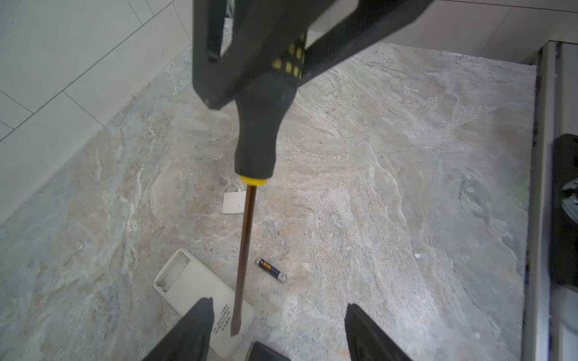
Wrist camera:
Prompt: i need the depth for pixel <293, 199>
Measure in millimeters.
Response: 300 mm.

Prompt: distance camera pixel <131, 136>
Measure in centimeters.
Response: 40.6 cm.

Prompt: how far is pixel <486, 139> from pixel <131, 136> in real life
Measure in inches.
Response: 24.2 in.

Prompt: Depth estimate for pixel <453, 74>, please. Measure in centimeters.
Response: 36.4 cm.

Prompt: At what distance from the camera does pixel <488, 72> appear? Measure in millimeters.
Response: 355 mm.

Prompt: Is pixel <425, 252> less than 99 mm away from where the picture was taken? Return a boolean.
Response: False

